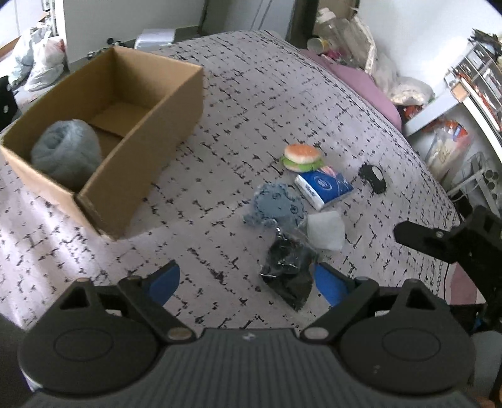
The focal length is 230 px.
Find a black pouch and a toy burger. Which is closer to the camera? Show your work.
Black pouch: pixel (289, 269), depth ≈ 20.9 cm
Toy burger: pixel (303, 157), depth ≈ 27.8 cm
Comparison: 20.9 < 27.8
Closer to the camera: black pouch
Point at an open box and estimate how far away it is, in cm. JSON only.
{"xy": [163, 126], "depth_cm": 20.2}
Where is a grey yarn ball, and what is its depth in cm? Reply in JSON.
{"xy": [67, 151], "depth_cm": 16.8}
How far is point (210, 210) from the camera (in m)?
0.254
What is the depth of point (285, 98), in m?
0.386
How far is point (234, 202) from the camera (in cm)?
26.5
